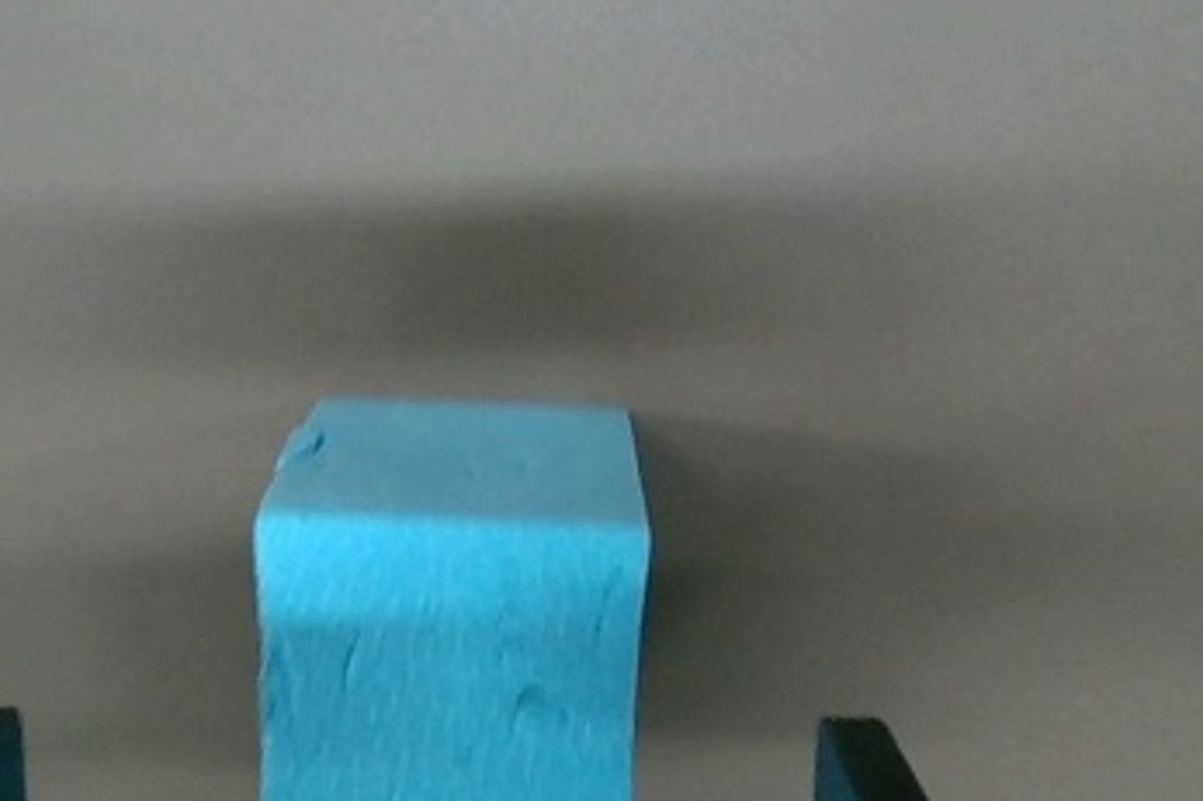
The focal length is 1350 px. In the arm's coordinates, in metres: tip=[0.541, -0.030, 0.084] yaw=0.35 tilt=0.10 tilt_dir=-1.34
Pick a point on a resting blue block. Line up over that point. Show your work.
Resting blue block: pixel (448, 553)
Spot straight below the gripper: (442, 618)
Offset right in the picture ≈ 0.002 m
Offset up in the picture ≈ 0.010 m
Picture right, in the arm's axes = (cos(yaw), sin(yaw)) = (cos(0.35), sin(0.35)) = (0.939, 0.343)
Picture up, in the arm's axes = (-sin(yaw), cos(yaw)) = (-0.343, 0.939)
Move = offset right × picture right + offset up × picture up = 0.002 × (0.939, 0.343) + 0.010 × (-0.343, 0.939) = (-0.002, 0.010) m
Goal = tip + move = (0.541, -0.030) + (-0.002, 0.010) = (0.539, -0.020) m
Length of the move = √((-0.002)² + 0.010²) = 0.010 m
Lined up to begin with (within 0.02 m)? 0.010 < 0.02, so yes
